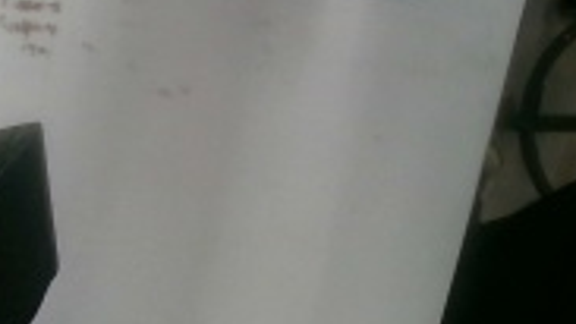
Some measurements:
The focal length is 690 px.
### Depth comparison between the spot at <552, 136> and the spot at <310, 20>: which is farther?
Options: the spot at <310, 20> | the spot at <552, 136>
the spot at <552, 136>

### Depth comparison between the spot at <73, 221> and the spot at <7, 231>: which is farther?
Options: the spot at <7, 231> | the spot at <73, 221>
the spot at <73, 221>

### How far does the spot at <73, 196> lie from the point of view of this shot?
Options: 8.0 inches | 13.8 inches
13.8 inches

### What depth does the camera see the spot at <461, 45> at?
Options: 6.9 inches | 3.6 inches | 25.7 inches | 13.3 inches
13.3 inches

### Depth to the spot at <168, 36>, please.
Options: 13.3 inches | 6.9 inches
13.3 inches

### How distant is the spot at <73, 221> from the spot at <168, 36>?
Options: 4.2 inches | 17.8 inches | 8.7 inches
4.2 inches

### Please determine how far apart the spot at <310, 20> and the spot at <552, 136> are.
Options: 27.0 inches | 128.8 inches | 59.0 inches
27.0 inches

